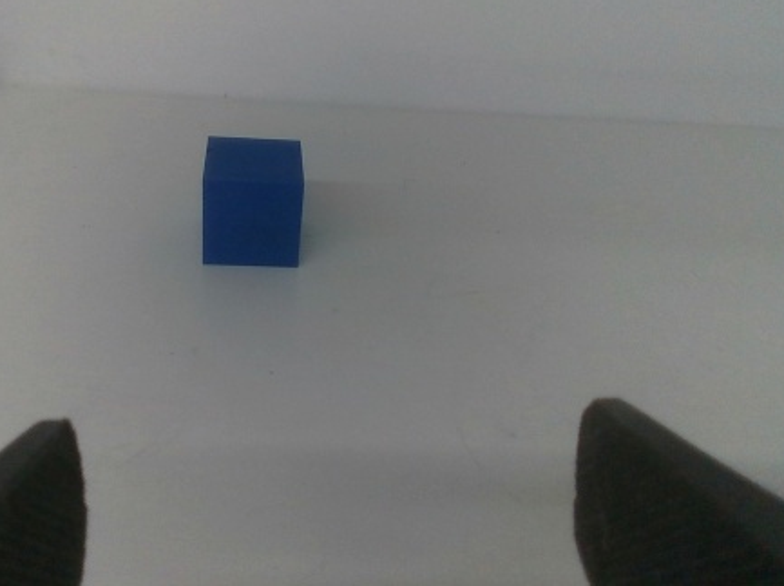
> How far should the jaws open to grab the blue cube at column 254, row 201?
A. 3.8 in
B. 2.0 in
B. 2.0 in
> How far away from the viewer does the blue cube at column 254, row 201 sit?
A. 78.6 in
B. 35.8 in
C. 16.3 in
C. 16.3 in
